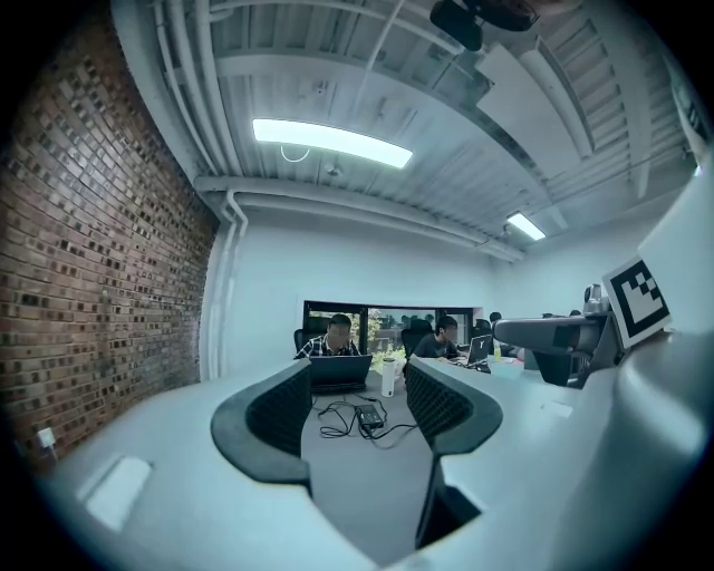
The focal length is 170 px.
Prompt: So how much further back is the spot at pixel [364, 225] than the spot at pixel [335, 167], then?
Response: Around 1.28 metres

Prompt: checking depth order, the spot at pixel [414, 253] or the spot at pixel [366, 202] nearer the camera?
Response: The spot at pixel [366, 202]

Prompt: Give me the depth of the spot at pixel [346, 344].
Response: Around 1.29 metres

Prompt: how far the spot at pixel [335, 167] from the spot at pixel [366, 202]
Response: Around 0.58 metres

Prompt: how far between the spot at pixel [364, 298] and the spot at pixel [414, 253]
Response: Around 1.21 metres

